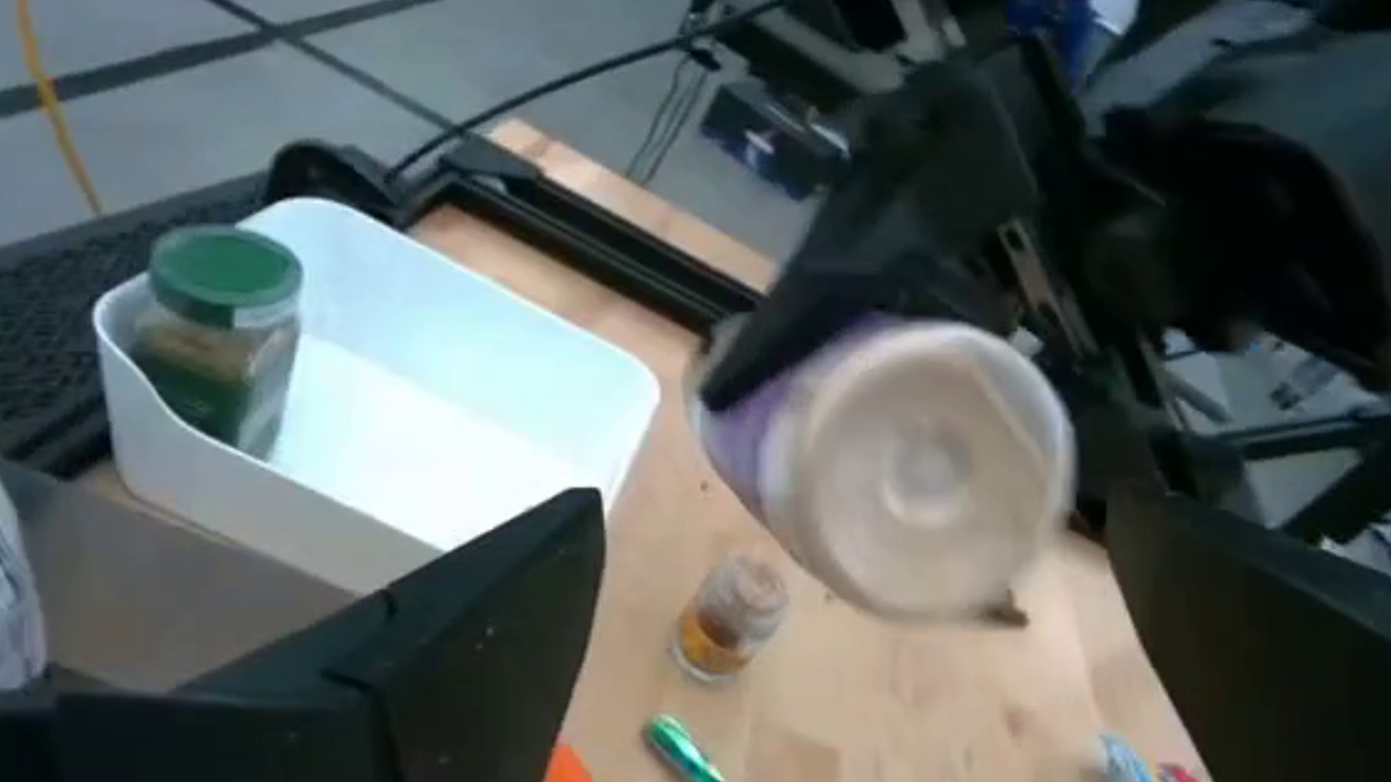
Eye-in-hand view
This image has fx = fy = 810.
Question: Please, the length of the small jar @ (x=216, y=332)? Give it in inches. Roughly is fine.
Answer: 3

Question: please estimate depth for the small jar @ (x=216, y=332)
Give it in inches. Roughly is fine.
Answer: 11

